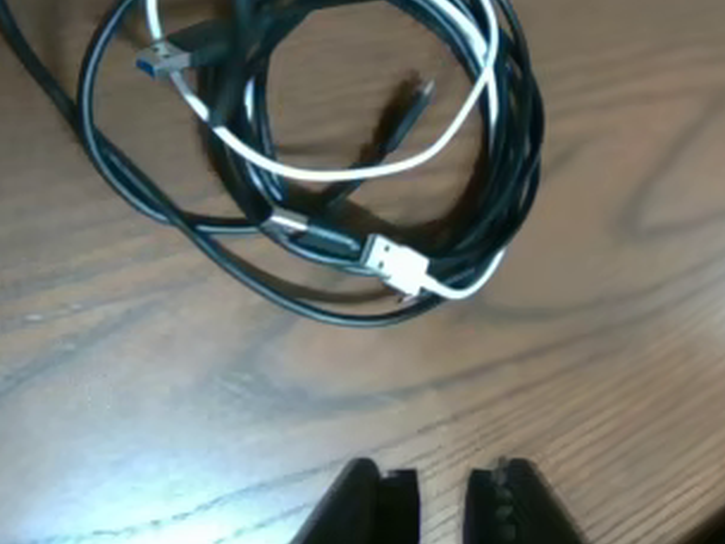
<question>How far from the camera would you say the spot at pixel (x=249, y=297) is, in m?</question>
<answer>The spot at pixel (x=249, y=297) sits about 0.28 metres away.</answer>
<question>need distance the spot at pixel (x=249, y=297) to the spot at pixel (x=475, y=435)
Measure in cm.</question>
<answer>11 centimetres or so.</answer>
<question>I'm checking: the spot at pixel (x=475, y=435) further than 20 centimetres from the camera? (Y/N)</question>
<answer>Y</answer>
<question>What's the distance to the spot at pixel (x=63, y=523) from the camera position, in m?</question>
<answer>Depth: 0.26 metres.</answer>
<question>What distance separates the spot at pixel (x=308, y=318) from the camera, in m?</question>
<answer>Roughly 0.29 metres.</answer>
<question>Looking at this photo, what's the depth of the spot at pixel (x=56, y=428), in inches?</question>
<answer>That's 10 inches.</answer>
